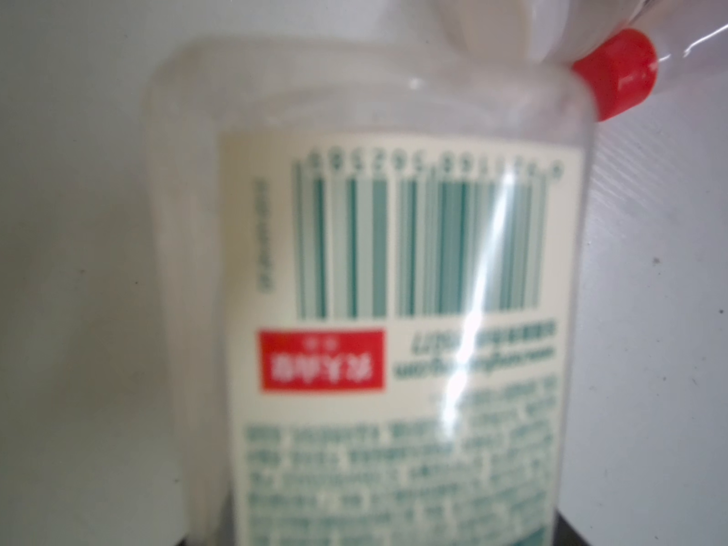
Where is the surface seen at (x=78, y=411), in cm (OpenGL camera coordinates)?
(-12.2, -5.6, -14.1)

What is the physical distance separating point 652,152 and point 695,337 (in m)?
0.101

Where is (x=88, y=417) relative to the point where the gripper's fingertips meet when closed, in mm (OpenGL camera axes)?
(-125, -8, -47)

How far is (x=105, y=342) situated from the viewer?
13.9cm

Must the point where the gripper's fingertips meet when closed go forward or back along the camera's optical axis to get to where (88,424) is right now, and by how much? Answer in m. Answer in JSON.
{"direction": "forward", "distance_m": 0.047}

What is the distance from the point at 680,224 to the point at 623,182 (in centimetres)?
4.2

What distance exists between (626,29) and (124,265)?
0.223 m

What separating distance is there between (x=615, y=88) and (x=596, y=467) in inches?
7.10

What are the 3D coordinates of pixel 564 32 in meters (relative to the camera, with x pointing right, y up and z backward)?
(0.070, 0.078, -0.100)

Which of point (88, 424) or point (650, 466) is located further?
point (650, 466)

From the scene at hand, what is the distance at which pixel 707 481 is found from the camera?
0.167m

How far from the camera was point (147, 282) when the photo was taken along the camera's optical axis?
13.7cm

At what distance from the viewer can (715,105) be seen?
5.73 inches

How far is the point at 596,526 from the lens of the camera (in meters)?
0.164

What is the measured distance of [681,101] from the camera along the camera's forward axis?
0.144 metres

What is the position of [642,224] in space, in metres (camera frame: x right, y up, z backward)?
(0.147, 0.024, -0.149)

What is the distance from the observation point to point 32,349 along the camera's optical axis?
137mm

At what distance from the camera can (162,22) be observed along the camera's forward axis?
12.7 centimetres

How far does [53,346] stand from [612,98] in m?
0.254

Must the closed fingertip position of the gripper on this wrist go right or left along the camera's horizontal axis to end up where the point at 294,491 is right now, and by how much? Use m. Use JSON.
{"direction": "left", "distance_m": 0.018}

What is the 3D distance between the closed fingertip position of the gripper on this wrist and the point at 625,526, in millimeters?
185

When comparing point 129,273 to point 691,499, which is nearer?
point 129,273

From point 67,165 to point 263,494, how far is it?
14.8 cm

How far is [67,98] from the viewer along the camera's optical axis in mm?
128

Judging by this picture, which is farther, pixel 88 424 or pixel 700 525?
pixel 700 525
